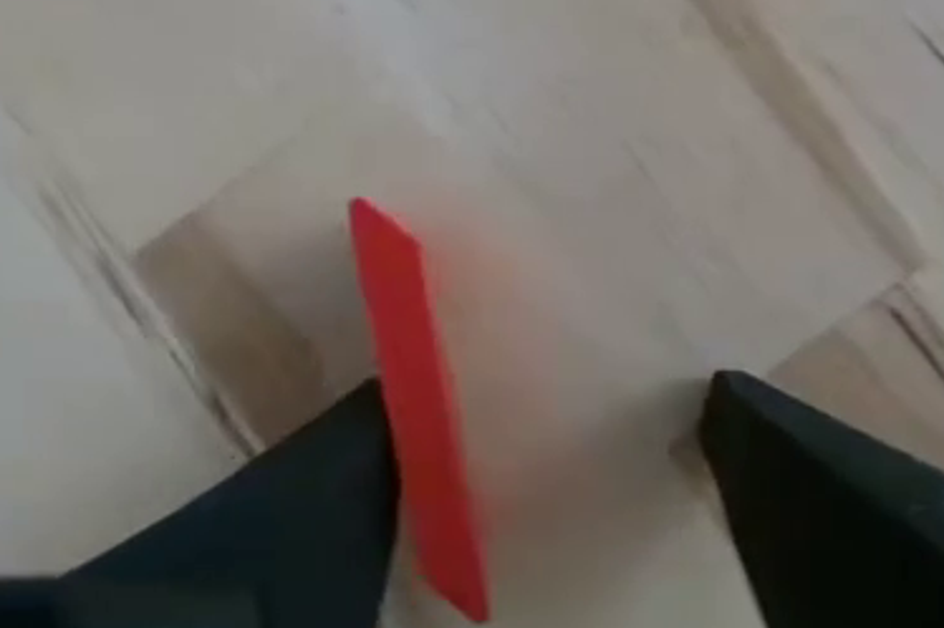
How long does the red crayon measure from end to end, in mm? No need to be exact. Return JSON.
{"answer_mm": 47}
